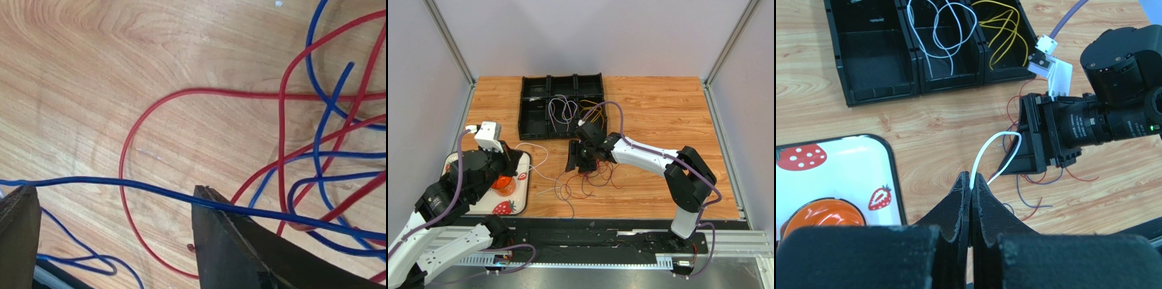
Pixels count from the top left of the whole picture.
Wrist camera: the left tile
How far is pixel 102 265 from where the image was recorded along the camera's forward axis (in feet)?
0.911

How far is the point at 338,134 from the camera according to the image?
181 millimetres

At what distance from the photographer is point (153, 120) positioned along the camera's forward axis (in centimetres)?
21.2

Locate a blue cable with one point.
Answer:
(360, 155)

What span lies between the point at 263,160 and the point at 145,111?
0.054 meters

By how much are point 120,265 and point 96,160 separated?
70mm

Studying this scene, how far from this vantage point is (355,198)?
192 mm

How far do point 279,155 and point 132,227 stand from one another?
95 mm

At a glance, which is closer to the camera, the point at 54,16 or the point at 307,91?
the point at 307,91

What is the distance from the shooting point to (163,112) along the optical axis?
207 millimetres

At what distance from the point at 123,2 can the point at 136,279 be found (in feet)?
0.516

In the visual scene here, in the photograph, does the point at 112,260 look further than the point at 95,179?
Yes

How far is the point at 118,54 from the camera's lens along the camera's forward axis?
201 mm

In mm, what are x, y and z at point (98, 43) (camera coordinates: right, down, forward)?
(-41, -44, 202)

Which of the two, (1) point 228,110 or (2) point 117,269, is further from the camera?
(2) point 117,269

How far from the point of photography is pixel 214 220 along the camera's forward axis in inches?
4.46

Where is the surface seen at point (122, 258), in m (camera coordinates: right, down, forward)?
(-0.041, 0.065, 0.267)

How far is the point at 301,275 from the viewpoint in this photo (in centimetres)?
8.2
